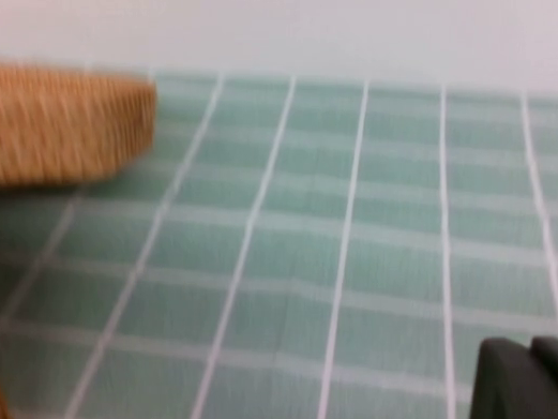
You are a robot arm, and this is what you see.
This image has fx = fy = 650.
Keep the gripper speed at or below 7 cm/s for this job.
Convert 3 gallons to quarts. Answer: 12 quarts
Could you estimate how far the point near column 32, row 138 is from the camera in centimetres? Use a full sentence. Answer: The depth of the point near column 32, row 138 is 23.5 centimetres.
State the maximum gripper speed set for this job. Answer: 7 cm/s
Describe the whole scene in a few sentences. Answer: A flat surface with a green and white grid pattern, like a checked tablecloth, fills most of the view. A brown woven object that looks like a basket is partly visible at the upper left, and a dark gripper tip pokes in at the lower right. The background behind the surface is plain and pale.
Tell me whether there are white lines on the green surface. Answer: Yes, white lines cross the green surface.
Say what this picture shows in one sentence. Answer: It shows a green surface with white grid lines, with part of a brown woven container at the left and a dark gripper part at the lower right.
